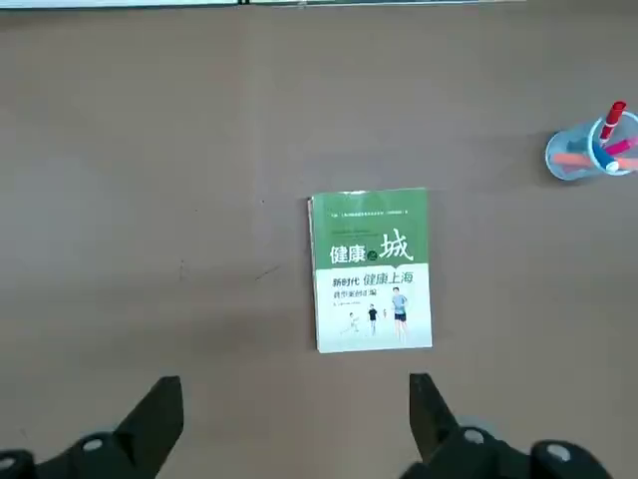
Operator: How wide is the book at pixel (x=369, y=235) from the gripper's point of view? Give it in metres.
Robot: 0.173 metres
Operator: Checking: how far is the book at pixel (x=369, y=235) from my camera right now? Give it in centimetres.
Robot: 57.4 centimetres
